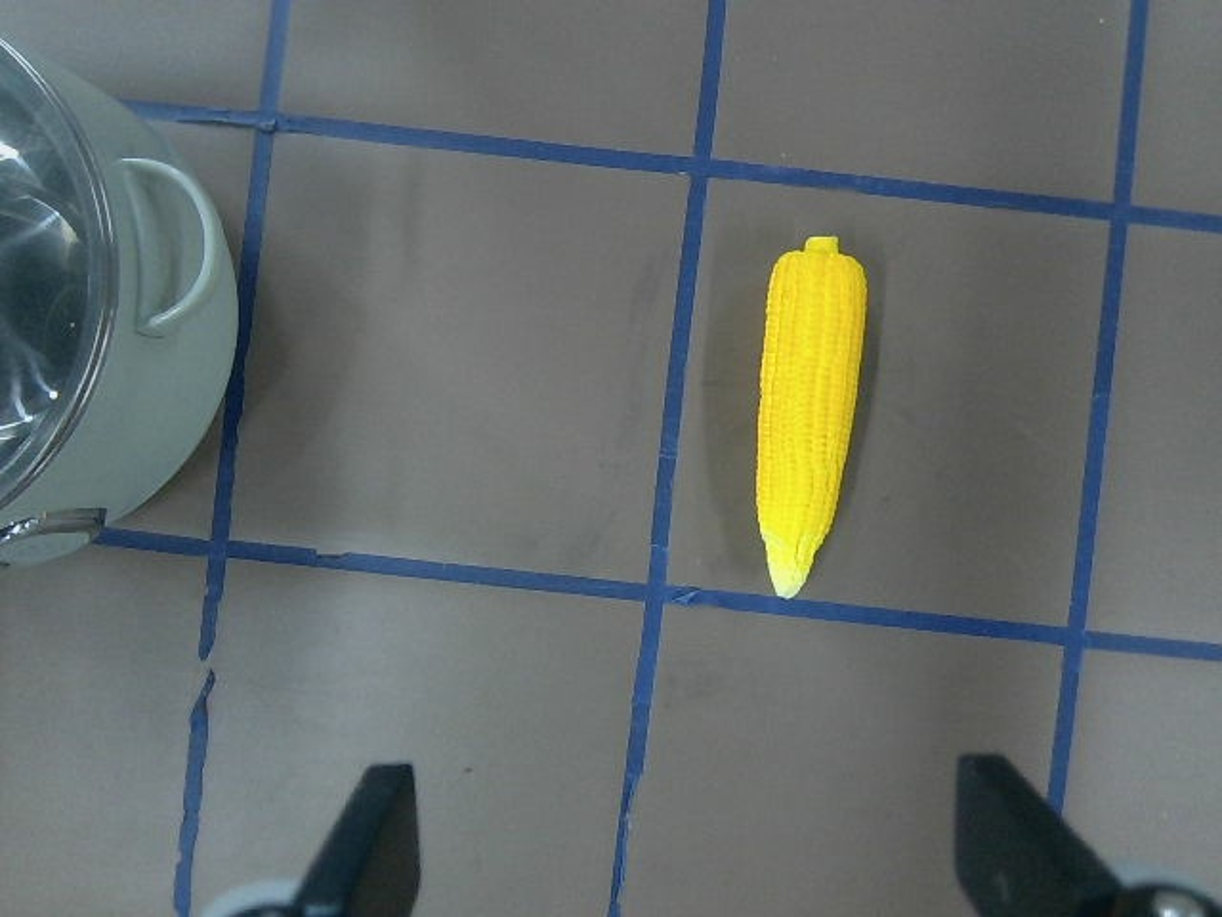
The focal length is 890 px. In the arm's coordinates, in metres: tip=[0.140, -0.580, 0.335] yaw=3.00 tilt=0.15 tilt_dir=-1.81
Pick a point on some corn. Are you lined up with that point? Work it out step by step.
Corn: at (816, 287)
Going straight down, the gripper lands at: (634, 594)
Error right in the picture ≈ 0.096 m
Error up in the picture ≈ 0.158 m
Picture right, in the arm's axes = (cos(yaw), sin(yaw)) = (cos(3.00), sin(3.00)) = (-0.990, 0.141)
Picture up, in the arm's axes = (-sin(yaw), cos(yaw)) = (-0.141, -0.990)
Move = error right × picture right + error up × picture up = 0.096 × (-0.990, 0.141) + 0.158 × (-0.141, -0.990) = (-0.117, -0.143) m
New position = tip + move = (0.140, -0.580) + (-0.117, -0.143) = (0.023, -0.723) m
Length of the move = √((-0.117)² + (-0.143)²) = 0.185 m
Lined up (within 0.02 m)? 0.185 ≥ 0.02, so no
